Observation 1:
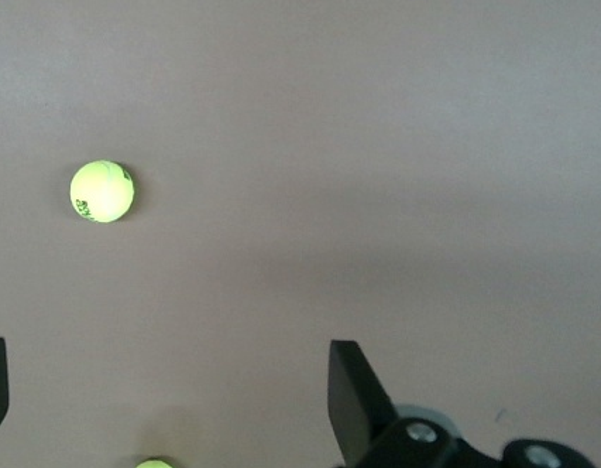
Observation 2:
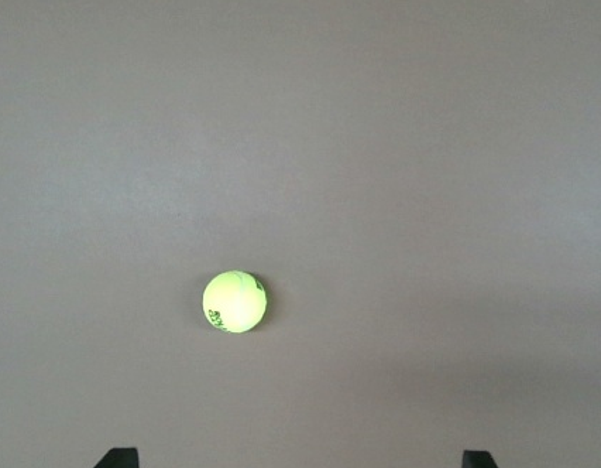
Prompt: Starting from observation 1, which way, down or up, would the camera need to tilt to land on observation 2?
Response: up

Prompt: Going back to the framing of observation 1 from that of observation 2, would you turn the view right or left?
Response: right

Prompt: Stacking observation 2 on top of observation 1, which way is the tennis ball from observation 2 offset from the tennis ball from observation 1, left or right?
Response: right

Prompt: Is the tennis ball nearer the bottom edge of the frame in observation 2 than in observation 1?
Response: yes

